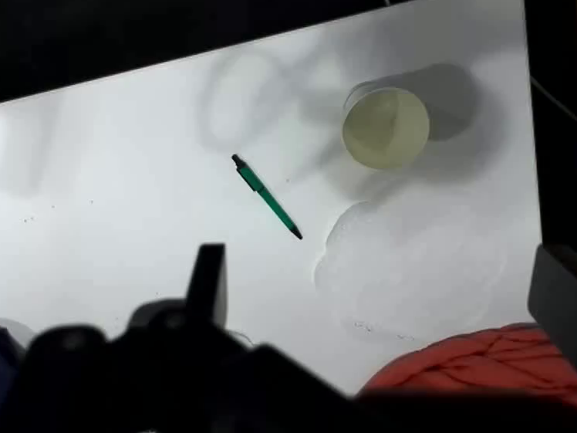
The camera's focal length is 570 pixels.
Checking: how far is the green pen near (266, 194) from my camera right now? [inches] 28
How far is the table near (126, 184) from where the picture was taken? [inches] 27
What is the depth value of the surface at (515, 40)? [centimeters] 65
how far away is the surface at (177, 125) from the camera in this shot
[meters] 0.67
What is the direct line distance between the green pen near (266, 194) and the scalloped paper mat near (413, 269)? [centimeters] 23
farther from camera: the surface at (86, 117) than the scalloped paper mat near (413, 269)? no
